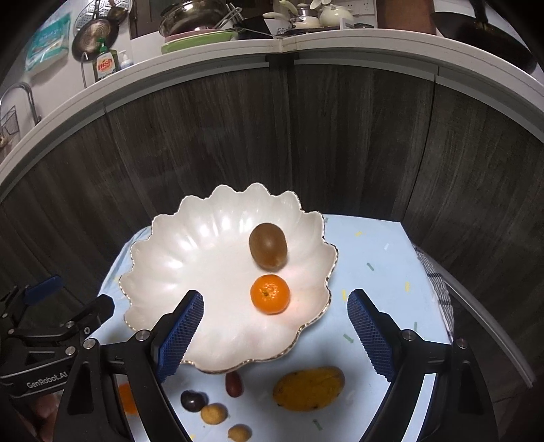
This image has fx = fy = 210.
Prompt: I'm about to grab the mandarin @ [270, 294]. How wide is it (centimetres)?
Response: 4.8 cm, roughly.

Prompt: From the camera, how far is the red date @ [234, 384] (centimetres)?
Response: I'd estimate 18.1 cm.

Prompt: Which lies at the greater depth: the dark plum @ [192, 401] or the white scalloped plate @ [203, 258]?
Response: The white scalloped plate is the farther one.

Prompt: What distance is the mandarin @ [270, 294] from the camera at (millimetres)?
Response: Estimated at 234 mm.

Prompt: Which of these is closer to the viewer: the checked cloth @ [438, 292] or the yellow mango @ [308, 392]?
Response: I'd say the yellow mango.

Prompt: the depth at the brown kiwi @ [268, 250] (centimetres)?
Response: It's 26.6 cm away.

